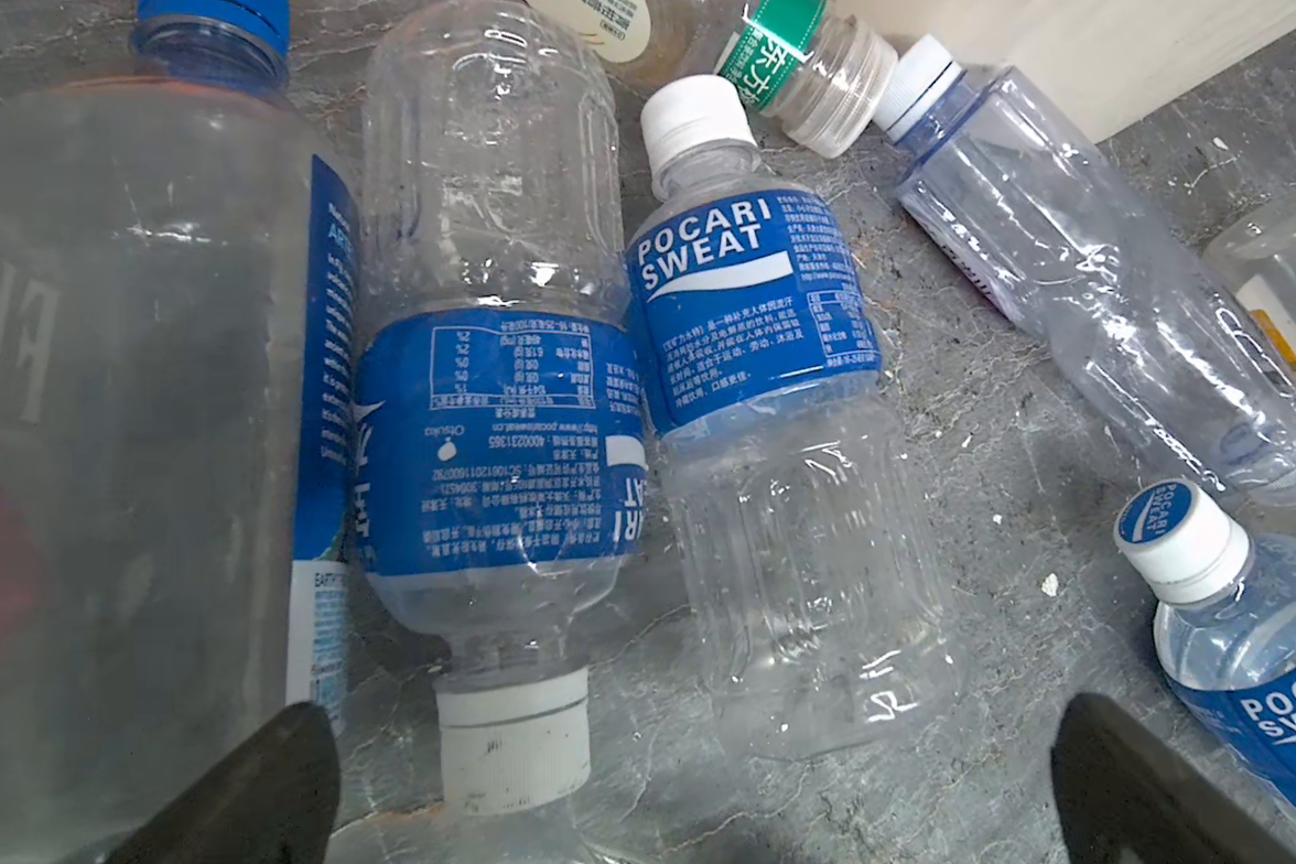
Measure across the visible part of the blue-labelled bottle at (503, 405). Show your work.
Actual span ≈ 5.9 cm
Endpoints: (355, 402), (641, 409)
Apparent span = √((641 − 355)² + (409 − 402)²) = 286 px
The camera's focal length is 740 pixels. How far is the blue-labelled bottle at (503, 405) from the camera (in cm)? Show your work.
Distance = focal length × actual span / apparent span = 740 × 5.9 / 286 = 15.3 cm
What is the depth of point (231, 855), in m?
0.076
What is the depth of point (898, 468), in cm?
17.9
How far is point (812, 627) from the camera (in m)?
0.160
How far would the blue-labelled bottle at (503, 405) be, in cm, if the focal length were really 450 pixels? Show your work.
Distance = focal length × actual span / apparent span = 450 × 5.9 / 286 = 9.3 cm
